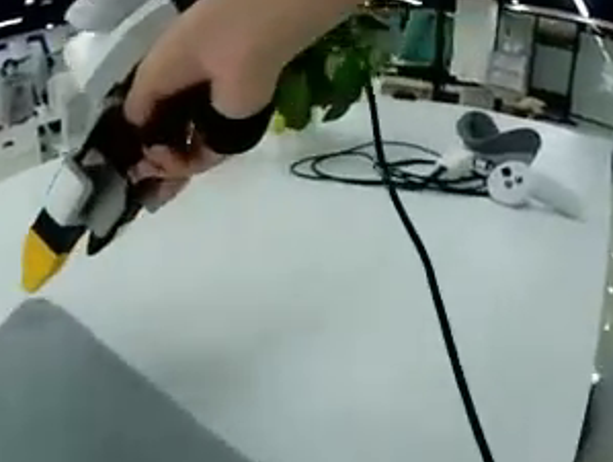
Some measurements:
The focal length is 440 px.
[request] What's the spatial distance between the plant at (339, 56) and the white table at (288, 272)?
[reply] 424 mm
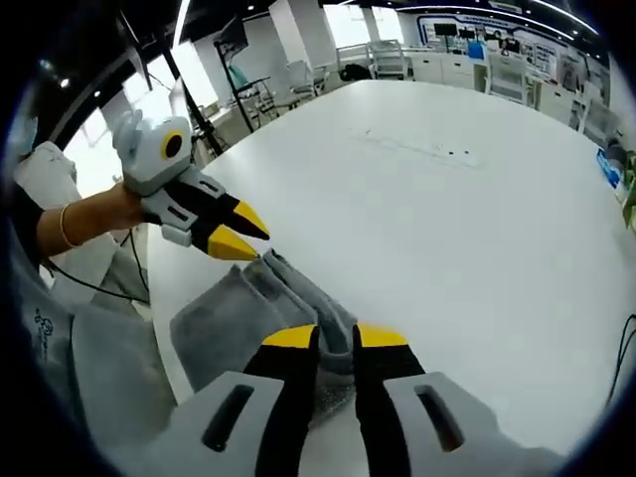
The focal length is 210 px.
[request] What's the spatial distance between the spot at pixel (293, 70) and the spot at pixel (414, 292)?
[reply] 3694 mm
